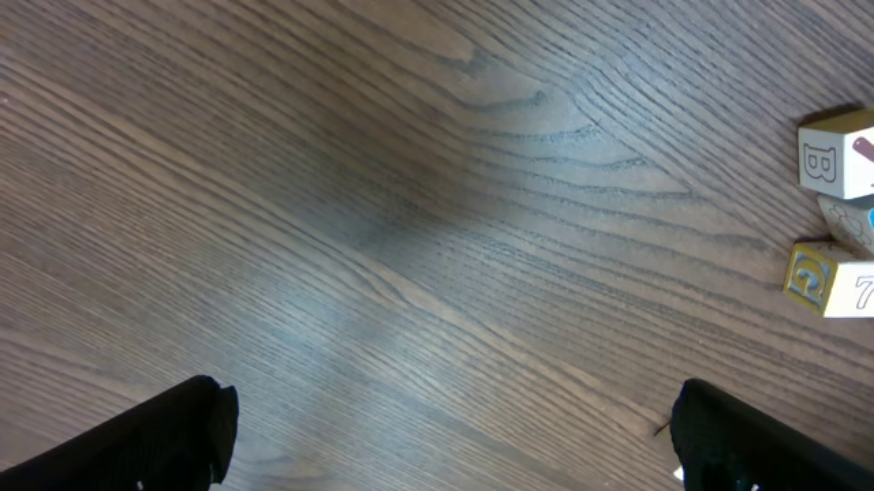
so is the cube at x=836, y=141 left of the tool tip or what
(Y/N)
Answer:
N
From the fingertips, how far forward (along the gripper axis) is the cube at x=836, y=141? Give it in cm.
Answer:
12.3 cm in the pointing direction.
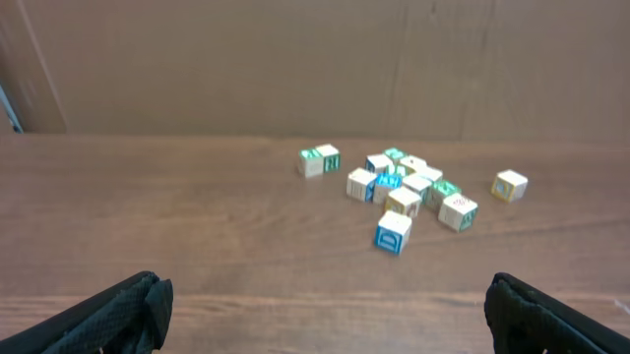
so is the small cube at x=395, y=222 left of the tool tip or what
(Y/N)
Answer:
N
From the fingertips, how far forward (along the gripper axis) is the small cube at x=395, y=222? Give it in cm.
Answer:
22.1 cm in the pointing direction.
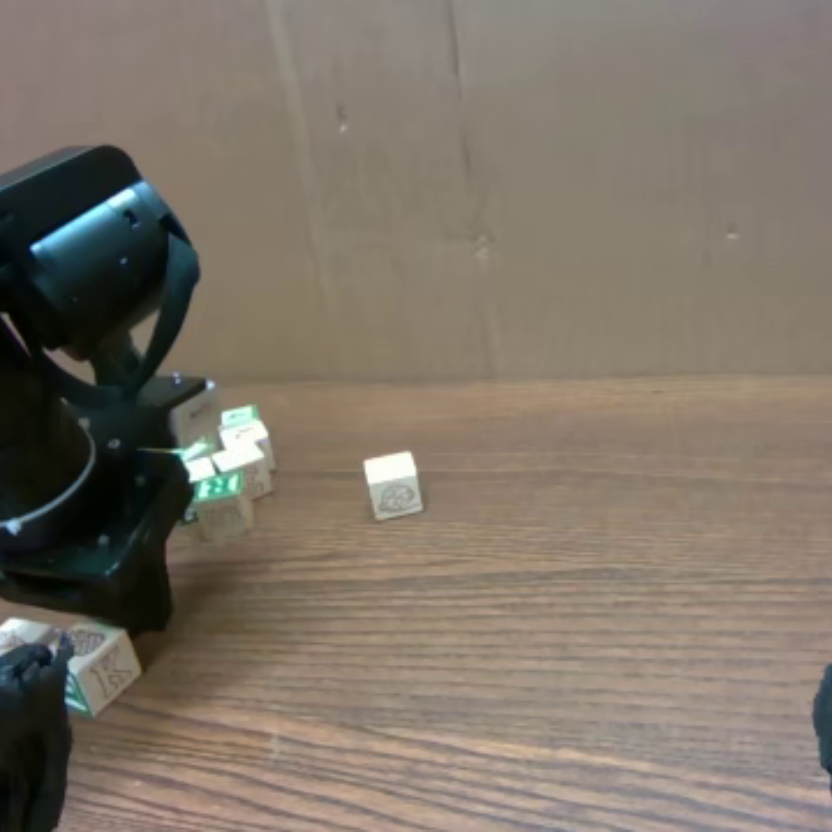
so is the cube at x=391, y=481 left of the tool tip or what
(Y/N)
Answer:
Y
From the fingertips, how far forward (along the gripper axis) is the cube at x=391, y=481? Give it in cm.
Answer:
32.8 cm in the pointing direction.
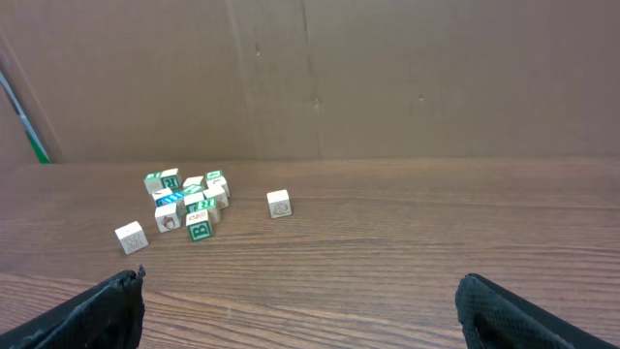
so is the cube at x=130, y=233 left of the tool tip or what
(Y/N)
Answer:
Y
From the fingertips, how far forward (along the gripper axis) is the cube at x=130, y=233? Give it in cm.
Answer:
28.5 cm in the pointing direction.
